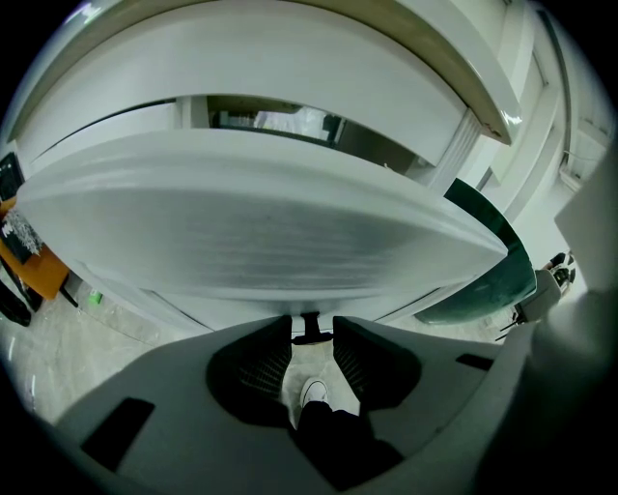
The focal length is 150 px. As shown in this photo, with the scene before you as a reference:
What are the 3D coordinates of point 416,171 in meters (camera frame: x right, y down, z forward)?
(0.150, -0.105, 0.165)

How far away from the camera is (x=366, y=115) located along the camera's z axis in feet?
0.33

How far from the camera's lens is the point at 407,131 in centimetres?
11.0

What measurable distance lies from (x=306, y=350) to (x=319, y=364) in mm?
75

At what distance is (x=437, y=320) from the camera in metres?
0.64

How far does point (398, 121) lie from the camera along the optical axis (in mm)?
103

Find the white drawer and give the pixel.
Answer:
(262, 233)

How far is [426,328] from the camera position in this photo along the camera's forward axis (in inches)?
27.30

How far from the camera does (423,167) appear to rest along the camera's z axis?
0.15 meters

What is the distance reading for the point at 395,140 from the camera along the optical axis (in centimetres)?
12.0

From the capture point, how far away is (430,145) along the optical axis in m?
0.12

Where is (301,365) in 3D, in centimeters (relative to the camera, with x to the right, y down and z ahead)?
(-3.1, 44.6, 44.9)
